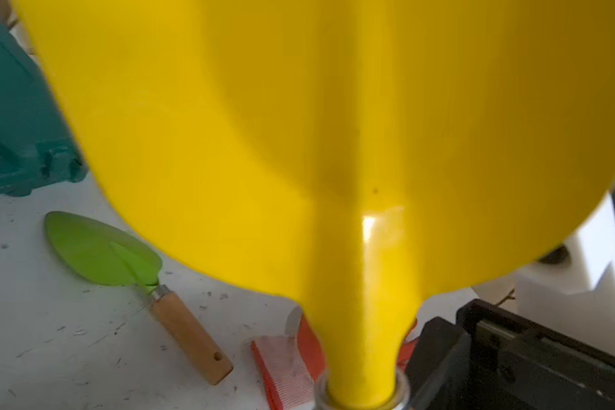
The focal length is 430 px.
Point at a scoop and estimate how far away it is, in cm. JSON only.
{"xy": [384, 33], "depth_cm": 5.3}
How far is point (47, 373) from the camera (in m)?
0.294
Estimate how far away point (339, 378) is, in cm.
7.5
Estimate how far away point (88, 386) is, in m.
0.304
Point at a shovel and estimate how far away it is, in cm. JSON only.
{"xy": [102, 252], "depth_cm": 34.8}
